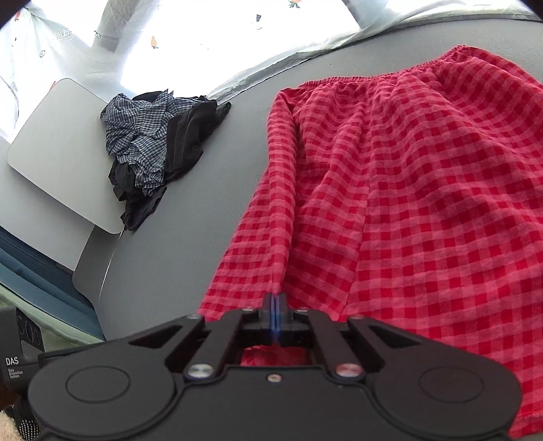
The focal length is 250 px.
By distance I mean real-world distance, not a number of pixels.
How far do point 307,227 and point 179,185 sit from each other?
1.426ft

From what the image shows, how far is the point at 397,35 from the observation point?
310 mm

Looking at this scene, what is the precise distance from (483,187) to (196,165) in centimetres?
53.7

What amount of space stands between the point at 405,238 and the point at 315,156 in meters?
0.126

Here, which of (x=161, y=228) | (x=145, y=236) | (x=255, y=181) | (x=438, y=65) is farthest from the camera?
(x=145, y=236)

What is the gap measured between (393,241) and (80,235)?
100.7cm

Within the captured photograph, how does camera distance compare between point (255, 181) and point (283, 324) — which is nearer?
point (283, 324)

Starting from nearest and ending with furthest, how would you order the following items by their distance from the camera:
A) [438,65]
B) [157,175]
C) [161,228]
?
[438,65]
[161,228]
[157,175]

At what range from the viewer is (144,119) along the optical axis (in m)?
0.652

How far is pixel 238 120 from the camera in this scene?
1.680ft

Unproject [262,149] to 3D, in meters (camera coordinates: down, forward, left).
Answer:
(-0.132, 0.372, 0.022)

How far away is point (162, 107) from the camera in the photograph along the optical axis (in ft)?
2.165

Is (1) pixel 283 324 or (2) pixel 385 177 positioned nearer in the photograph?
(1) pixel 283 324

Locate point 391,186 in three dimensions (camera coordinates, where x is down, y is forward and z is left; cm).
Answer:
(-4.0, 19.2, -9.4)

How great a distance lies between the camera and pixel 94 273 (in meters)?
0.711

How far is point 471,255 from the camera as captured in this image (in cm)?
12.7

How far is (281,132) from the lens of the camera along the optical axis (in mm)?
258

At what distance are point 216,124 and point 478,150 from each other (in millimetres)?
593

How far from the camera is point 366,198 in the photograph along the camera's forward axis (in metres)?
0.198

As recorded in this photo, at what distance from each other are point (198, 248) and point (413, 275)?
0.283m

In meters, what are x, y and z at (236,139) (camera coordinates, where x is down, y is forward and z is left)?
(-0.186, 0.462, 0.079)

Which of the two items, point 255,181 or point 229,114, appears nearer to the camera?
point 255,181

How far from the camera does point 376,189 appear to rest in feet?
0.636
